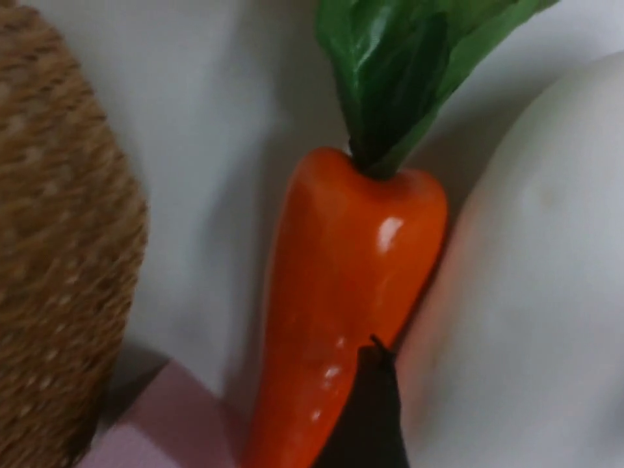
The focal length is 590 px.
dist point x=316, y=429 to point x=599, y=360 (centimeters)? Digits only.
7.3

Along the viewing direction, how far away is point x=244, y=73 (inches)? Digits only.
6.4

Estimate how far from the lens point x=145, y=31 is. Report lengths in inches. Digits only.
6.5

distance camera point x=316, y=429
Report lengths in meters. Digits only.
0.158

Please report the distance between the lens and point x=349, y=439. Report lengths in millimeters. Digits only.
80

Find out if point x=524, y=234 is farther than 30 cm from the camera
no

